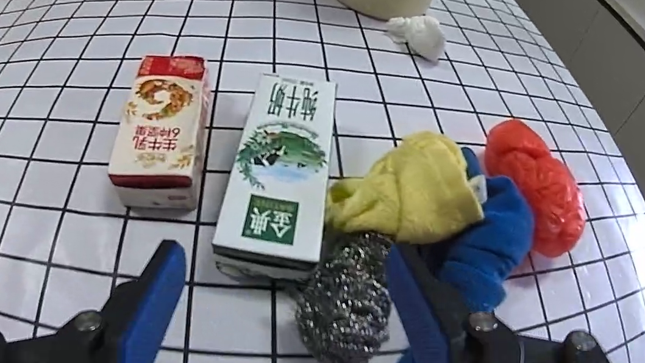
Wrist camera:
**The white tissue wad stays where it is. Does the red-and-white carton seen at column 162, row 137 need to be moved left or right to reach it?**
right

**Does the width of the green-and-white milk carton seen at column 277, row 172 exceed 4.6 in?**
no

**Pick the green-and-white milk carton seen at column 277, row 172 as your reference: is the yellow cloth seen at column 406, row 190 to the left or to the right in the frame?**
right

**Pretend the robot grabs the red-and-white carton seen at column 162, row 137 and brings it to the blue cloth seen at column 487, row 247. Does the gripper carry it left or right in the frame?**
right

**For the crumpled orange plastic bag seen at column 536, row 183 to reach the white tissue wad, which vertical direction in the image does it need to move?**
up

